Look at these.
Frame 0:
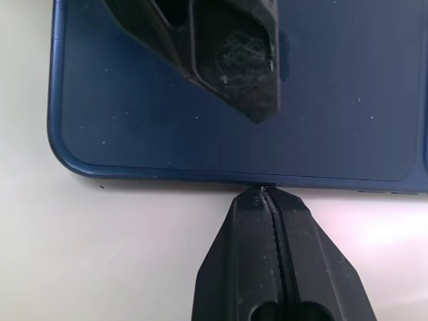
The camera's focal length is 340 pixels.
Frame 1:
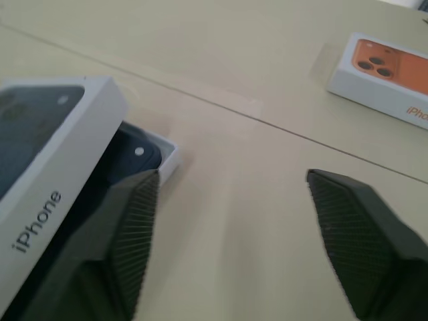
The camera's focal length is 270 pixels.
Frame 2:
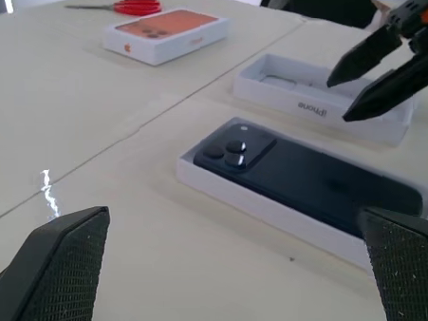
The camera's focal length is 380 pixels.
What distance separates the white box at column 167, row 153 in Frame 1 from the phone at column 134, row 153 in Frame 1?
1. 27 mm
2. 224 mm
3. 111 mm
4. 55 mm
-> 1
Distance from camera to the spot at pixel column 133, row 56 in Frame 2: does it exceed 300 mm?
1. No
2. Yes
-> 2
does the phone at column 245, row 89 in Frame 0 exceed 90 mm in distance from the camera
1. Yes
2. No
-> 2
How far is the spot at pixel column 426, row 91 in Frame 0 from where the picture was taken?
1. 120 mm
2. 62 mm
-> 1
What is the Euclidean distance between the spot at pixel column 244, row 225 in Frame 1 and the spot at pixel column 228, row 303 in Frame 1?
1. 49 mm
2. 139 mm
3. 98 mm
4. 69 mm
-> 1
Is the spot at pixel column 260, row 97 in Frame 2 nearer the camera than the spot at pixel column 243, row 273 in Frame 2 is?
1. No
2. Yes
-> 1
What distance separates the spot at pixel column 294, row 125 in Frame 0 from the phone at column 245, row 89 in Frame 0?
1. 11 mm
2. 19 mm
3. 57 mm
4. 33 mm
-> 4
